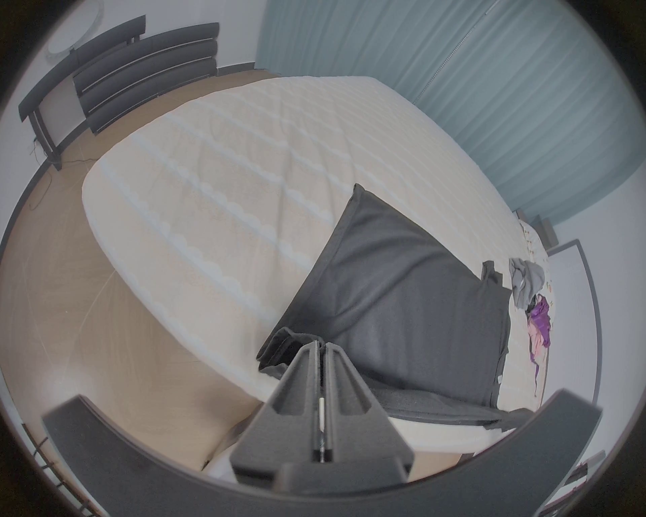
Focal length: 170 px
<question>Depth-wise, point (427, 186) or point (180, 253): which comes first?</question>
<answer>Point (180, 253).</answer>
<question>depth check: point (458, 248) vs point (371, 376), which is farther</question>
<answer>Point (458, 248).</answer>
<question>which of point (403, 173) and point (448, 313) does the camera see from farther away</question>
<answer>Point (403, 173).</answer>
